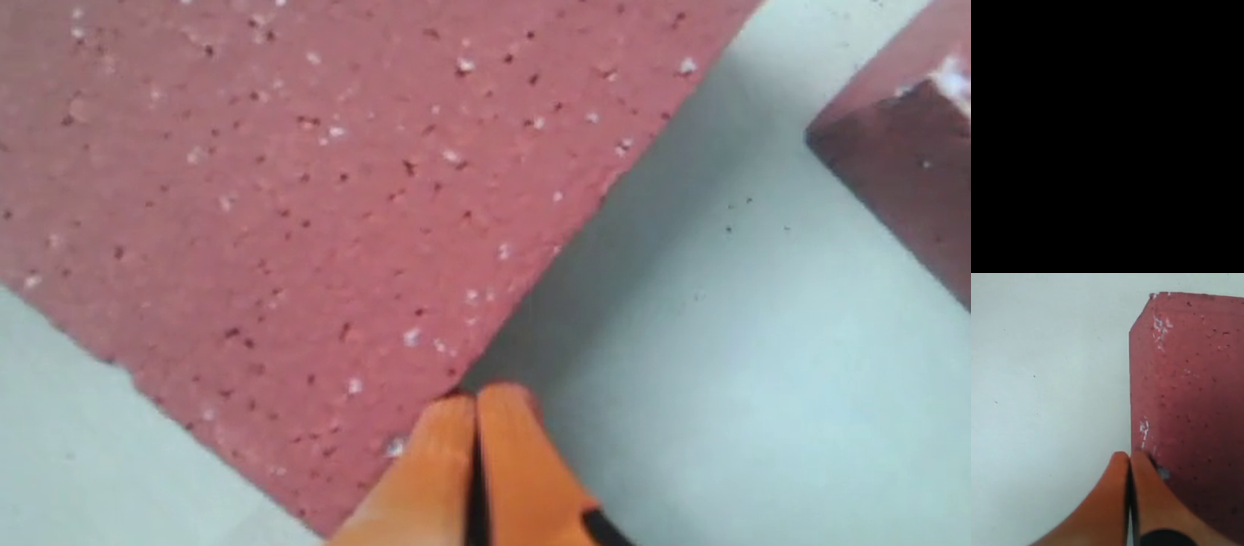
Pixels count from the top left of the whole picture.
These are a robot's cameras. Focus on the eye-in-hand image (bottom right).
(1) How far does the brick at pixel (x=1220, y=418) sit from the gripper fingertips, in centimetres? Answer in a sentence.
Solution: Distance from the claw tips to the brick at pixel (x=1220, y=418) is estimated at 4.3 cm.
